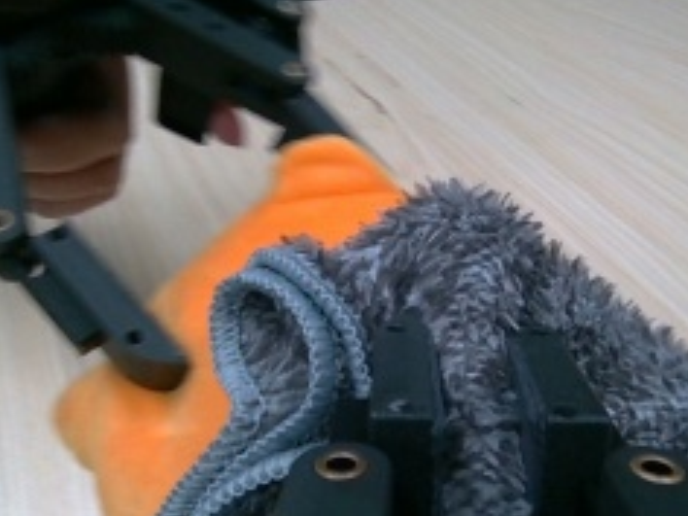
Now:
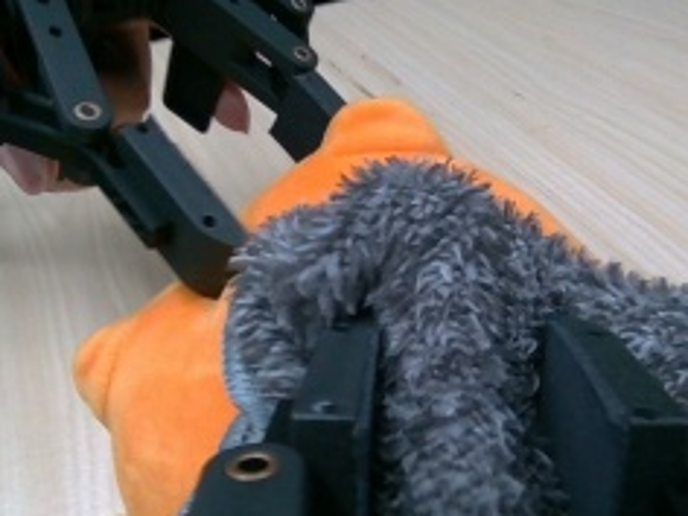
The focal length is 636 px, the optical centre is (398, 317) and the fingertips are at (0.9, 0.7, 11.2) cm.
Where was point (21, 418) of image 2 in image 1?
[24, 428]
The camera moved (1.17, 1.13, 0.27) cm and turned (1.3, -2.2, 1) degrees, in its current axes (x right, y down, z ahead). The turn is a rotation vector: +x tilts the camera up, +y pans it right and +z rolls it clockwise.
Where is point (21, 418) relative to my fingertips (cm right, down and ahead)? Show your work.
Match in image 1: (24, 428)
Lens distortion: small
Corrected for the turn = (24, 428) rotated by (-1.3, 2.2, -1) degrees = (57, 447)
Disparity in x = 57 - 21 = 36 px
Pixels from centre = 57 - 398 = -341 px
Depth = (focal length · move right - pixels from centre · move ahead) / disparity = (636 · 1.17 - (-341) · 0.27) / 36 = (744.12 - (-92.07)) / 36 = 836.19 / 36 = 23.2 cm
Right of the camera = (x - centre x) · depth / focal length = (21 - 398) · 23.2 / 636 = -13.8 cm
Down from the camera = (y - centre y) · depth / focal length = (418 - 317) · 23.2 / 636 = 3.7 cm
From the fingertips = (right, down, depth) - fingertips = (-13.8, 3.7, 23.2) - (0.9, 0.7, 11.2) = (-14.7, 3.0, 12.0) cm
Between the fingers? no
